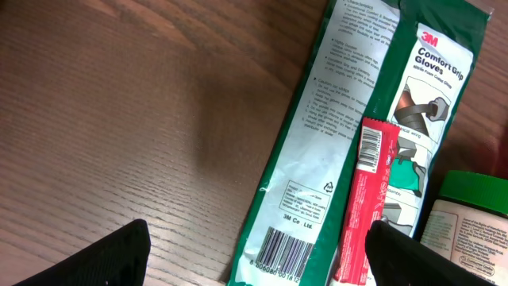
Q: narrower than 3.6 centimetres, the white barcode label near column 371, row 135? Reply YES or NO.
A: YES
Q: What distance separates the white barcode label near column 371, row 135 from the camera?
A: 195 millimetres
